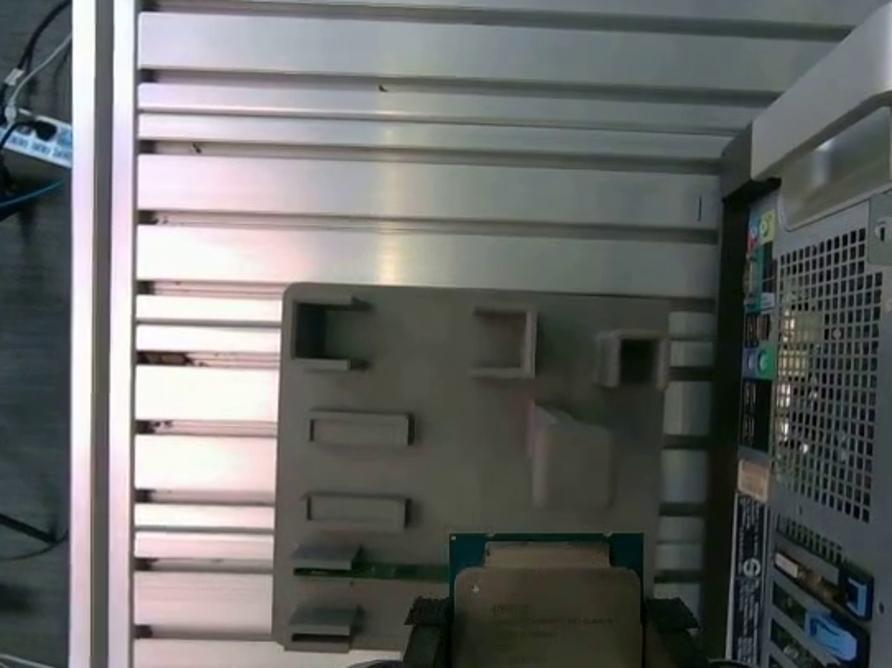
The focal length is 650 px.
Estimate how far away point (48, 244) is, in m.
1.15
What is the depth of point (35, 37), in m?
1.14
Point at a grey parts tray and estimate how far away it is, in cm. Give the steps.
Position in the image: (445, 412)
Endpoints: (278, 465), (658, 479)
Span in pixels = √((658 − 278)² + (479 − 465)²) = 380 px
Actual span ≈ 21.5 cm
Distance = focal length × actual span ÷ span in pixels = 650 × 21.5 ÷ 380 = 36.8 cm
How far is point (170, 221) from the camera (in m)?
0.37
